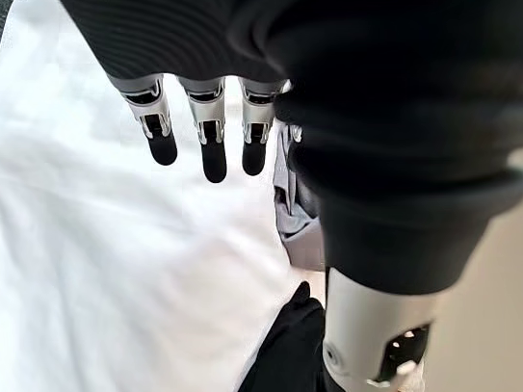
greater camera distance (point column 335, row 314, point column 29, row 359): Point column 29, row 359.
true distance point column 79, row 315 to point column 36, row 319: 36 millimeters.
point column 79, row 315 distance from lens: 254 millimeters.
point column 6, row 255 vs point column 173, row 13 closest: Point column 173, row 13.
point column 36, row 319 observed depth: 250 millimeters.
point column 63, row 304 z-depth: 255 millimeters.
